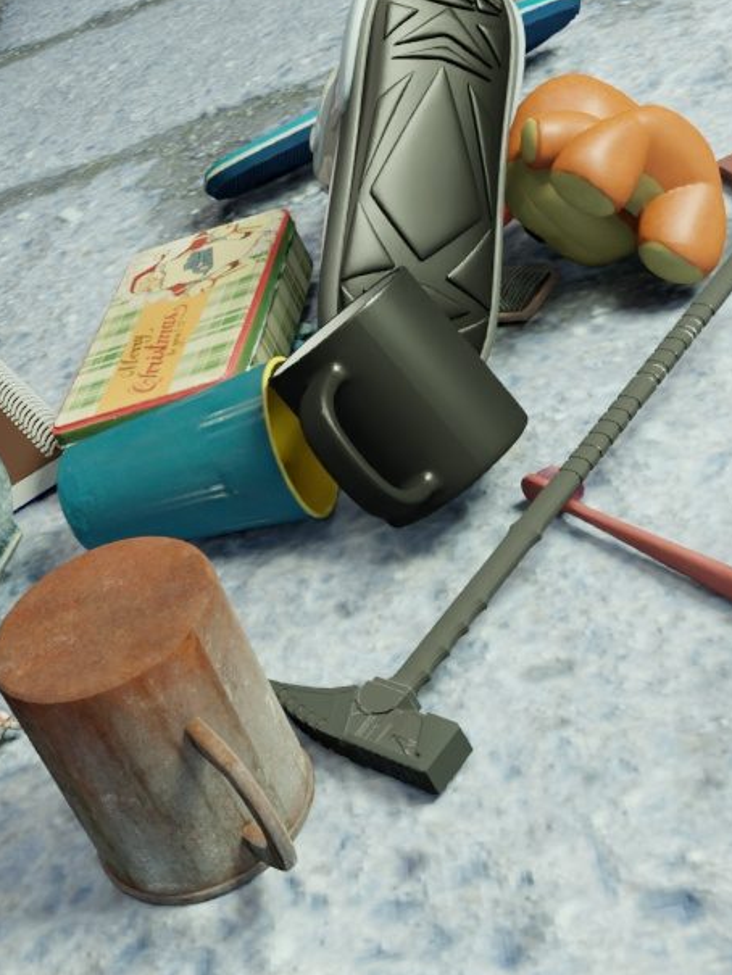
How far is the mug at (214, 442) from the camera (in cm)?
71.6
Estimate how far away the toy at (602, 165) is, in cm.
77.3
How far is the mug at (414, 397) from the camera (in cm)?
63.8
